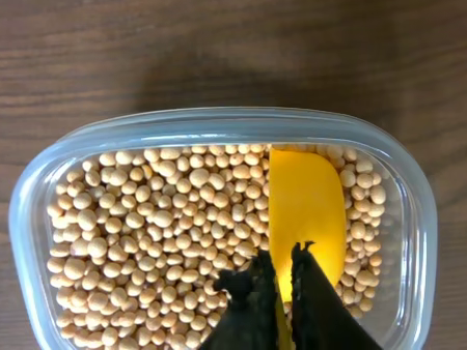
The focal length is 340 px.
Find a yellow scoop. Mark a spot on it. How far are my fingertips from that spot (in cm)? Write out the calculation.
Where the fingertips would meet: at (272, 285), depth ≈ 9.5 cm
Yellow scoop: at (307, 208), depth ≈ 12.8 cm
Forward = object depth - fingertip depth = 12.8 - 9.5 = 3.3 cm
Right of the fingertips ≈ 1.3 cm
Down from the fingertips ≈ -1.7 cm
Total distance = √(forward² + right² + down²) = √(3.3² + 1.3² + (-1.7)²) = 3.9 cm
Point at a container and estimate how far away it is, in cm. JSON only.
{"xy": [396, 322], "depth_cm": 13.7}
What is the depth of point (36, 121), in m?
0.191
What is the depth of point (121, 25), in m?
0.178
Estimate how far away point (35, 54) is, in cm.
18.3
